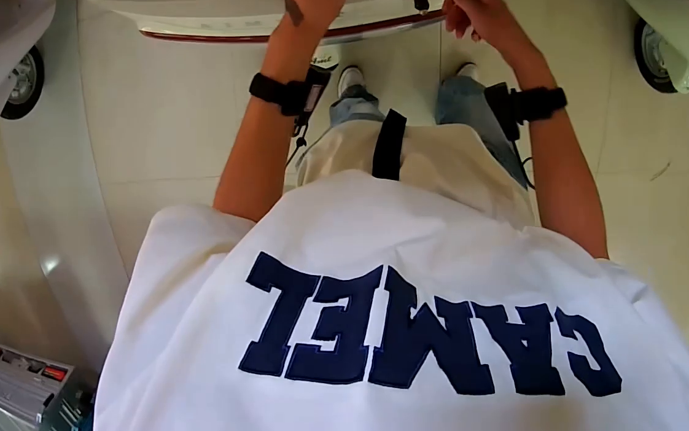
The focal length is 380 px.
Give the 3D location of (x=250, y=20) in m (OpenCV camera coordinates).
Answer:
(-0.161, -0.322, 0.556)

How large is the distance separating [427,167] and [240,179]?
20.1cm

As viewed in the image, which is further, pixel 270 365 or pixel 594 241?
pixel 594 241

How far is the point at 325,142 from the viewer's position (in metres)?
0.500

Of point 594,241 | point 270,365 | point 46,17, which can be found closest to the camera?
point 270,365

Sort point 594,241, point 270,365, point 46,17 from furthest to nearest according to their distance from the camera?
point 46,17
point 594,241
point 270,365

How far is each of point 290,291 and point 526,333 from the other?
0.168 metres

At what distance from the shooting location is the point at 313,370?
20.2 cm

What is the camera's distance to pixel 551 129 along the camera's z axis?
1.214 ft

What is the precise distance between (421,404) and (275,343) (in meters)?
0.097

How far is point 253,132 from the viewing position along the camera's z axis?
14.47 inches

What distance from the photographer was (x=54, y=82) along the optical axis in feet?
4.669

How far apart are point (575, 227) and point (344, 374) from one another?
32.8 cm

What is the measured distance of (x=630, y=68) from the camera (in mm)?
1280

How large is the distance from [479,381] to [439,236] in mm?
126

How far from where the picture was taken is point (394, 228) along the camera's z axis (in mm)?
291

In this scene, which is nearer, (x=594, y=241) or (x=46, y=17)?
(x=594, y=241)

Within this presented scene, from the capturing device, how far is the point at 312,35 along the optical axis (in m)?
0.335

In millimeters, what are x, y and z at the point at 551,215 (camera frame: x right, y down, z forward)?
(241, 2, 392)

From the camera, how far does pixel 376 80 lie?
1444mm

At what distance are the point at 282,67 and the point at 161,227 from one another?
199mm

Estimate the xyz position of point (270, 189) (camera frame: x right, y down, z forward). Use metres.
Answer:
(-0.077, -0.027, 0.390)
